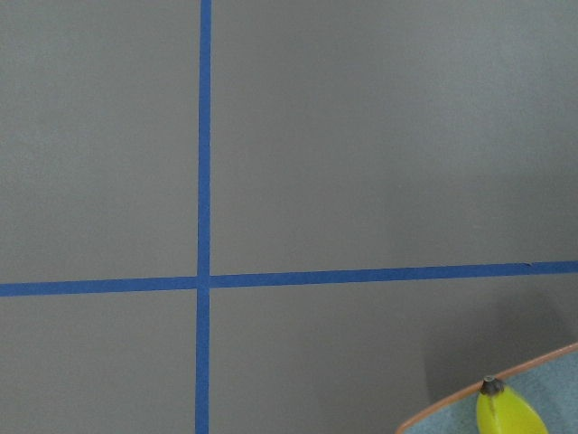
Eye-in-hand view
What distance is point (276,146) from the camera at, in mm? 370
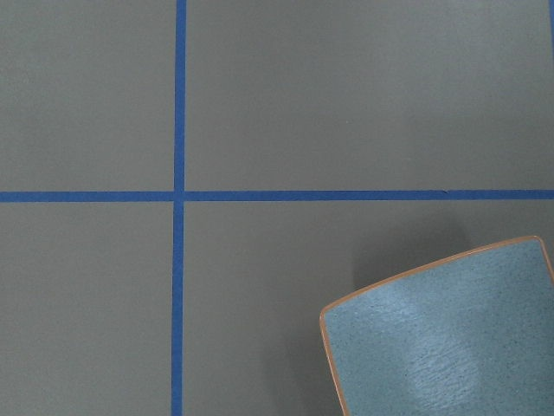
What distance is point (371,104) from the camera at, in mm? 415
